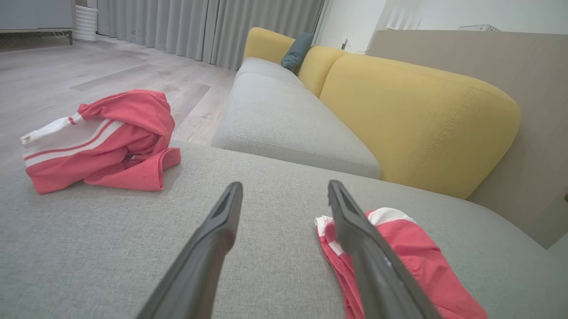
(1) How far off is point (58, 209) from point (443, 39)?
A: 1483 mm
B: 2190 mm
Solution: A: 1483 mm
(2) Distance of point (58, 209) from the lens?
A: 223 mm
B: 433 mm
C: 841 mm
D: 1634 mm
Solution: A: 223 mm
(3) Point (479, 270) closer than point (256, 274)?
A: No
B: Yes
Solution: A: No
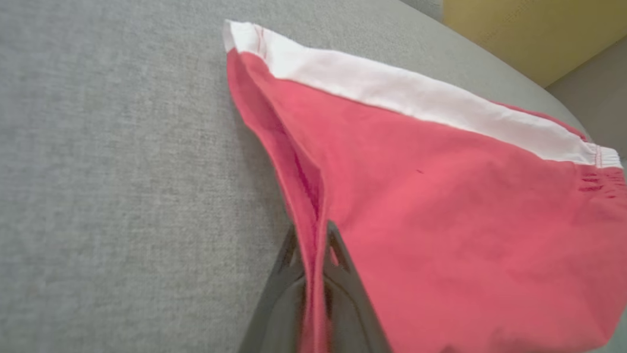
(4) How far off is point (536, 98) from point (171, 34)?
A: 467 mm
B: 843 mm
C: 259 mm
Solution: A: 467 mm
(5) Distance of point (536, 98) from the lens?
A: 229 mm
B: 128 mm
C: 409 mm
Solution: C: 409 mm
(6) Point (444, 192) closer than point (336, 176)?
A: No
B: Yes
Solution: A: No
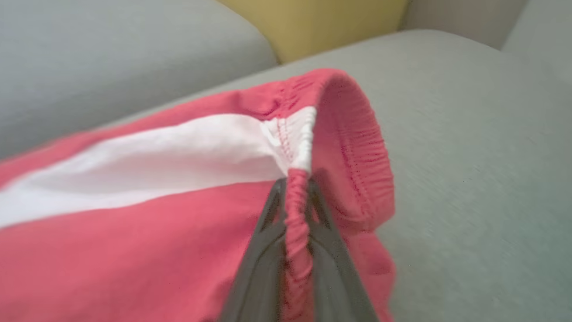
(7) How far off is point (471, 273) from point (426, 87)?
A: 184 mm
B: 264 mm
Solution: B: 264 mm
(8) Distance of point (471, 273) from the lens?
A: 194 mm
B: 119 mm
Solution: A: 194 mm
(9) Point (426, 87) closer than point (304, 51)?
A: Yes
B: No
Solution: A: Yes
